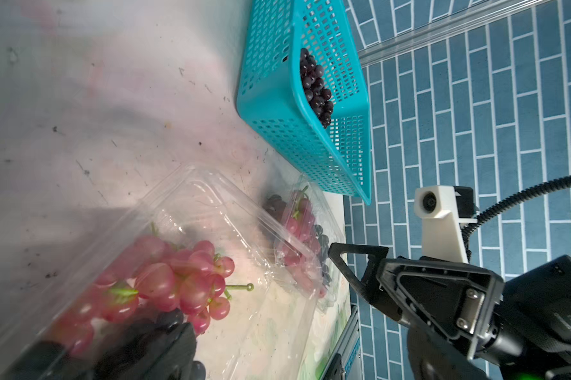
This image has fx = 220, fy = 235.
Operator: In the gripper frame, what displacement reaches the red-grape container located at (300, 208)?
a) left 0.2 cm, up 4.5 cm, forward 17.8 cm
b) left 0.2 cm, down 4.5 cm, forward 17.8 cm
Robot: b) left 0.2 cm, down 4.5 cm, forward 17.8 cm
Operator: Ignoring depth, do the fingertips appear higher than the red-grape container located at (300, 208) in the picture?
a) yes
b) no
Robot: b) no
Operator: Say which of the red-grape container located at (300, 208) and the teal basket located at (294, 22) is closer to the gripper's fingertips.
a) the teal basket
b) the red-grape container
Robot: b) the red-grape container
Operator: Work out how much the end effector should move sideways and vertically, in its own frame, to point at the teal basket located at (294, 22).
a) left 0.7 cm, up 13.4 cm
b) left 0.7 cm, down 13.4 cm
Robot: a) left 0.7 cm, up 13.4 cm
